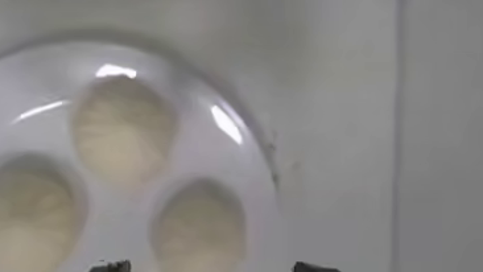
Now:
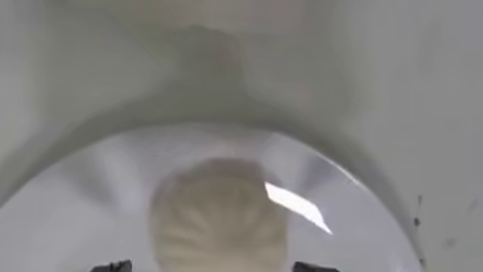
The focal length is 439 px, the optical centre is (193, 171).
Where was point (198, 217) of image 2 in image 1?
[107, 123]
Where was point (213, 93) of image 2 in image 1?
[124, 34]
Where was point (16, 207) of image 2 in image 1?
out of view
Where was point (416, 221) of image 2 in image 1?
[272, 146]
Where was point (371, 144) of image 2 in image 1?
[241, 86]
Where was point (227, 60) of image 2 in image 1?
[136, 12]
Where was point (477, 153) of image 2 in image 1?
[317, 103]
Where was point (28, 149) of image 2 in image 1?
out of view
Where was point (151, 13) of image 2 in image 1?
out of view
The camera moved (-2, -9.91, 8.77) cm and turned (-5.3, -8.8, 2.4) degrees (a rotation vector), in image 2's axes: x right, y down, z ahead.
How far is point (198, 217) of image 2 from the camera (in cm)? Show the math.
In image 1: (107, 123)
Lens distortion: small
Corrected for the turn = (107, 123) rotated by (5.3, 8.8, -2.4) degrees = (172, 85)
Shift in y = 85 - 217 = -132 px
Pixels from centre = 85 - 171 = -86 px
Depth = (focal length × move down - pixels from centre × move ahead) / shift = (439 × (-9.91) - (-86) × 8.77) / (-132) = (-4350.49 - (-754.22)) / (-132) = -3596.27 / (-132) = 27.2 cm
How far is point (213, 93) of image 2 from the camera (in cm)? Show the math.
In image 1: (124, 34)
Lens distortion: small
Corrected for the turn = (124, 34) rotated by (5.3, 8.8, -2.4) degrees = (184, -8)
Shift in y = -8 - 93 = -101 px
Pixels from centre = -8 - 171 = -179 px
Depth = (focal length × move down - pixels from centre × move ahead) / shift = (439 × (-9.91) - (-179) × 8.77) / (-101) = (-4350.49 - (-1569.83)) / (-101) = -2780.66 / (-101) = 27.5 cm
